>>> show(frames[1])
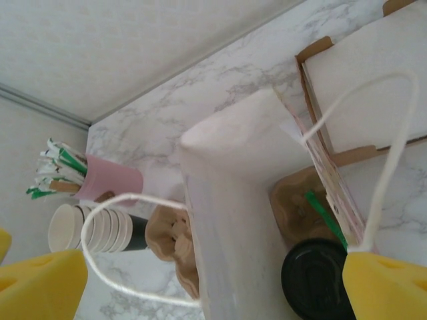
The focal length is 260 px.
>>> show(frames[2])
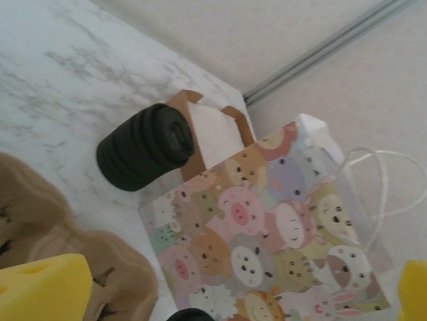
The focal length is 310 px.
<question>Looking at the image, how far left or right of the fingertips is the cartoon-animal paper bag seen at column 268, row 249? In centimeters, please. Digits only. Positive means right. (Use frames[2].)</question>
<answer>2.4</answer>
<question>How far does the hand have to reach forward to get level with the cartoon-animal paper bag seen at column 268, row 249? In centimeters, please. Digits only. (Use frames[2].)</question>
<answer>19.3</answer>
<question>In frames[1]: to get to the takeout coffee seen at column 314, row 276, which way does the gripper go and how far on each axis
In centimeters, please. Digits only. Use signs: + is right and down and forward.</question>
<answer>10.3, 15.0, 12.9</answer>
